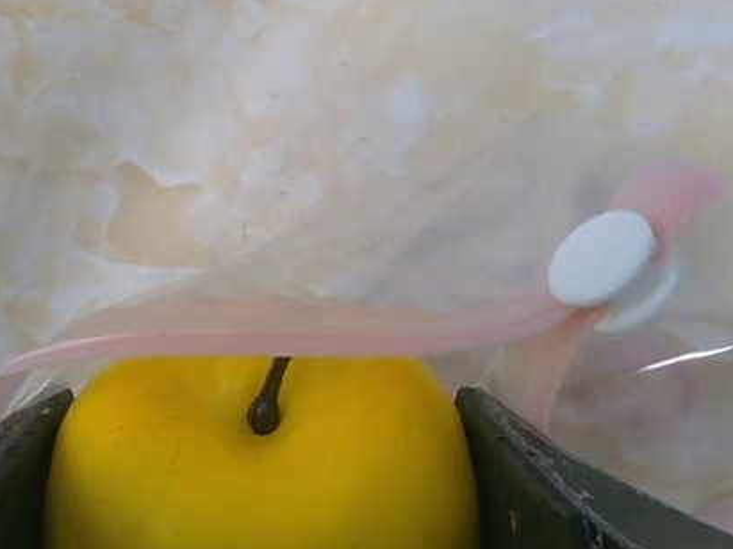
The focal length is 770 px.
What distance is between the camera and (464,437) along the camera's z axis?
0.453 ft

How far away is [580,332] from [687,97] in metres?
0.06

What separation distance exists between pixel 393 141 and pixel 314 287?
0.142 ft

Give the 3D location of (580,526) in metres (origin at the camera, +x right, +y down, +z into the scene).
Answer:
(0.024, 0.029, 0.090)

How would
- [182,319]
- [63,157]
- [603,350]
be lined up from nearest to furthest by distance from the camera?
1. [603,350]
2. [182,319]
3. [63,157]

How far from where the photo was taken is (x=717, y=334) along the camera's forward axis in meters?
0.17

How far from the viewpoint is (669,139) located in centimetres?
18.5

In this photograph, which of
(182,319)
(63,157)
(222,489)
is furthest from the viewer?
(63,157)

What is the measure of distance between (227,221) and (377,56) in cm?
6.0

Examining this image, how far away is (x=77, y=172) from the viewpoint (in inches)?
9.10

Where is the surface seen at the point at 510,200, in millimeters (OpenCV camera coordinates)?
(35, -18, 192)

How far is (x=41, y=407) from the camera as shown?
4.85 inches

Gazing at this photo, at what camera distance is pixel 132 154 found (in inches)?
8.92

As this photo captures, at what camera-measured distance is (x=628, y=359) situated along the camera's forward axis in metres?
0.18

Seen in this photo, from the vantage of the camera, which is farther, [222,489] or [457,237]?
[457,237]

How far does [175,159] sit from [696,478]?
0.514ft

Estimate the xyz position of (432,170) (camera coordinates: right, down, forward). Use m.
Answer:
(0.016, -0.026, 0.199)

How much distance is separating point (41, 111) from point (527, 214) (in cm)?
15.5

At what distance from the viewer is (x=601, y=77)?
0.19 meters

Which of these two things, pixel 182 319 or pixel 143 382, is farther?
pixel 182 319

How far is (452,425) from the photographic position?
0.406 ft

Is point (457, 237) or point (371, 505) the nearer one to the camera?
point (371, 505)

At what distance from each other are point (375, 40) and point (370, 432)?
131mm
